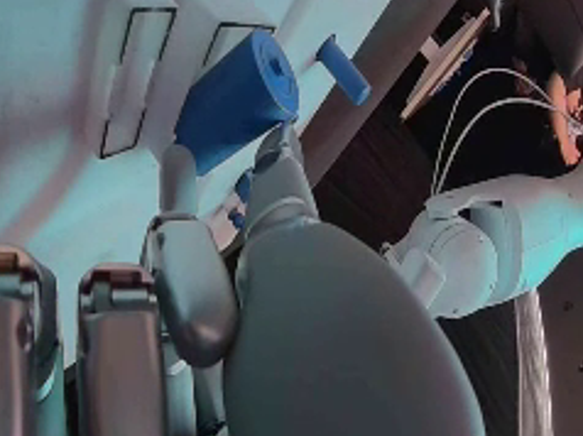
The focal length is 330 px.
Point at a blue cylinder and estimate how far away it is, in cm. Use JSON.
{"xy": [253, 89], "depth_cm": 12.0}
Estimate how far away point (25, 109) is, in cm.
9.2
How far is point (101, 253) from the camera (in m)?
0.200
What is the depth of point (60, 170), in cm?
12.4
